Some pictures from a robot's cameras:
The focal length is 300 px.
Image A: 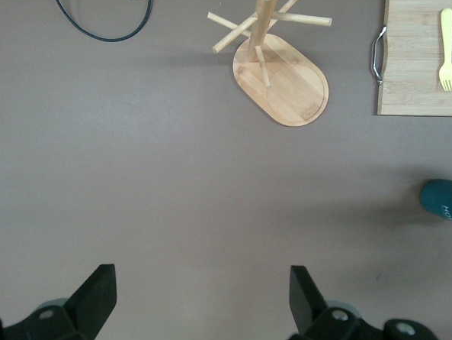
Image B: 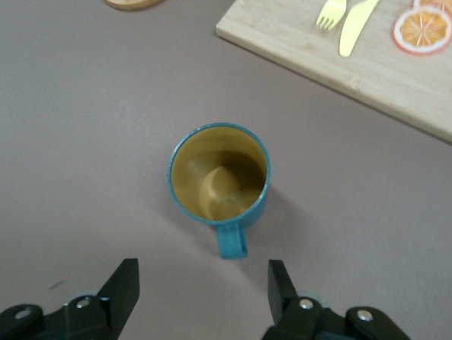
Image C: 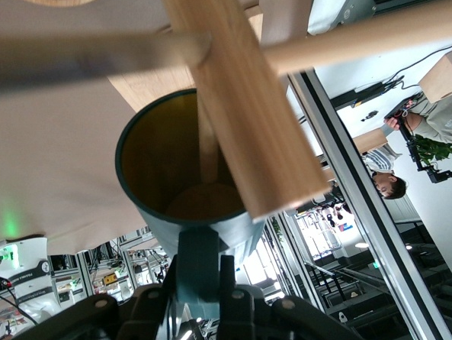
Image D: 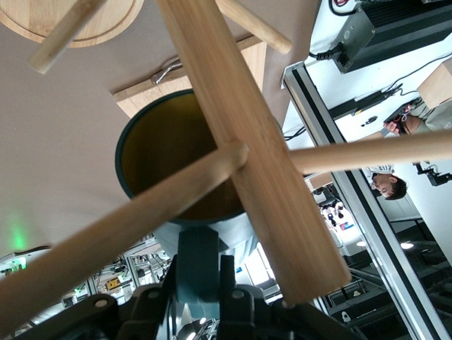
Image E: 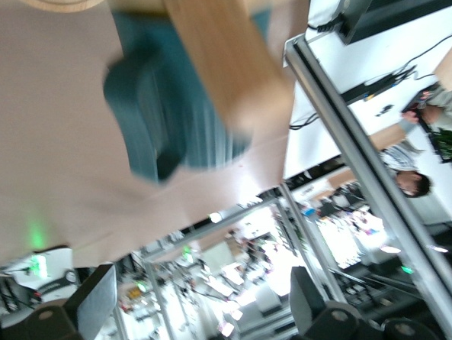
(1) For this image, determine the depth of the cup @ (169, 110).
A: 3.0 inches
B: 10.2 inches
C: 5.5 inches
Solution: C
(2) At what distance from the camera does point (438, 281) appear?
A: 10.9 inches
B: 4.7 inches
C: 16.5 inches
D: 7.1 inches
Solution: C
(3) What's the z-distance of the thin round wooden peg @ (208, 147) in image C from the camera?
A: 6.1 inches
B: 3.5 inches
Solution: A
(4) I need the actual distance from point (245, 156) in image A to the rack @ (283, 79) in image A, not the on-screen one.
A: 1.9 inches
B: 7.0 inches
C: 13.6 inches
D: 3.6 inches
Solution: B
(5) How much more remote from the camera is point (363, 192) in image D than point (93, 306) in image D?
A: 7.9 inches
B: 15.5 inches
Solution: B
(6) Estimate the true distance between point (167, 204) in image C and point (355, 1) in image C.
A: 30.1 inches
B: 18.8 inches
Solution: B
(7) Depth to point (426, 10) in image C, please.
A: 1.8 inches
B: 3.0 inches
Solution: B
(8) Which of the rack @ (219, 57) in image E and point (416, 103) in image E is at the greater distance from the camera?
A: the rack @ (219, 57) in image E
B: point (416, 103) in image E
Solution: B
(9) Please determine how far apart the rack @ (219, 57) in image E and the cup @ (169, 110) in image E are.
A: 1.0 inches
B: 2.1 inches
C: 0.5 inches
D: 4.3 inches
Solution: B
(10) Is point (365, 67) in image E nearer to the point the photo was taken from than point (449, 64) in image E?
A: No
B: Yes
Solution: B
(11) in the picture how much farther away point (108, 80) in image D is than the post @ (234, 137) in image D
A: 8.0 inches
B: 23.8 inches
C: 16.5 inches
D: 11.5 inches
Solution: D
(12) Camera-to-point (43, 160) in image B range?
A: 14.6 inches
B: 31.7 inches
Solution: A
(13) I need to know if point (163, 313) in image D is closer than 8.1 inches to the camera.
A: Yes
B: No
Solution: A
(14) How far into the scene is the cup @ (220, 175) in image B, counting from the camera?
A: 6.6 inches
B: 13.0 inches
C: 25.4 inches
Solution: B
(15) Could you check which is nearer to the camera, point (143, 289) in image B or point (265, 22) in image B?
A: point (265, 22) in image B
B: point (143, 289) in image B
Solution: B
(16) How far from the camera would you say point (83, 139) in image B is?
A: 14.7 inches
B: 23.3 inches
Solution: A
